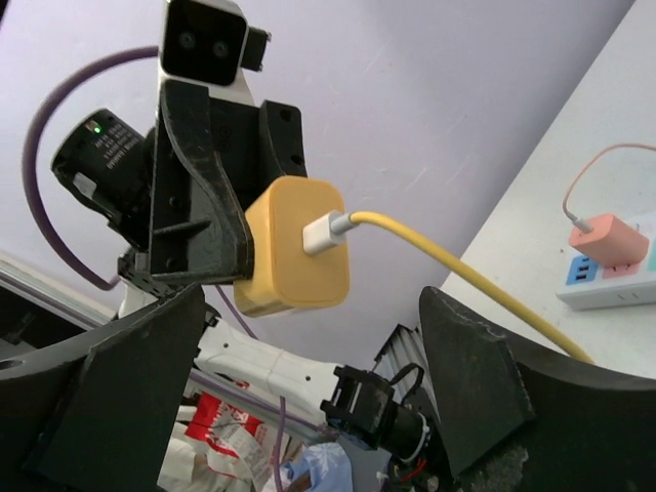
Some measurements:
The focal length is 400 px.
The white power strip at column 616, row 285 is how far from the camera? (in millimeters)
351 millimeters, roughly.
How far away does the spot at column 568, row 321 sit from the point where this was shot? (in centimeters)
Estimated at 42.3 centimeters.
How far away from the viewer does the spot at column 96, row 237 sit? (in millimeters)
It's 745 millimeters away.
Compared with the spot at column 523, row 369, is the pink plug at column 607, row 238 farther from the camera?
yes
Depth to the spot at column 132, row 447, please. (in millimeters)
Its depth is about 97 millimeters.
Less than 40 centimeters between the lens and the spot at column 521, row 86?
no
